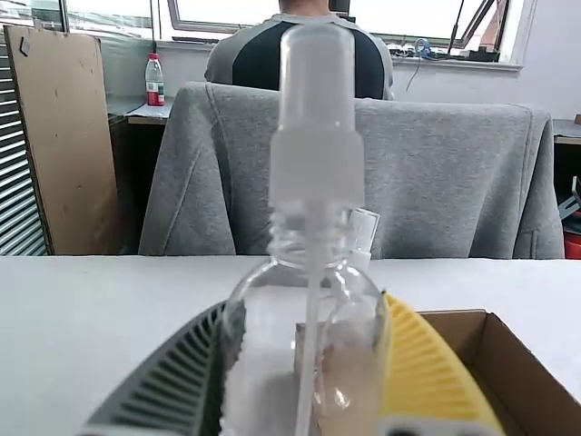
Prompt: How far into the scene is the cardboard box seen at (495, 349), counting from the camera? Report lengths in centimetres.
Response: 30.1 cm

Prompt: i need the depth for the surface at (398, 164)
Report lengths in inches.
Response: 18.1 in

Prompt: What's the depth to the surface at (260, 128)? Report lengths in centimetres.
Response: 44.6 cm

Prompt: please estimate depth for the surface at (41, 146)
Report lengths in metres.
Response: 0.824 m

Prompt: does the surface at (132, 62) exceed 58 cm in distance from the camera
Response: yes

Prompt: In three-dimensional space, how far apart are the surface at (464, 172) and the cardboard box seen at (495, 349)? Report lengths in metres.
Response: 0.239 m

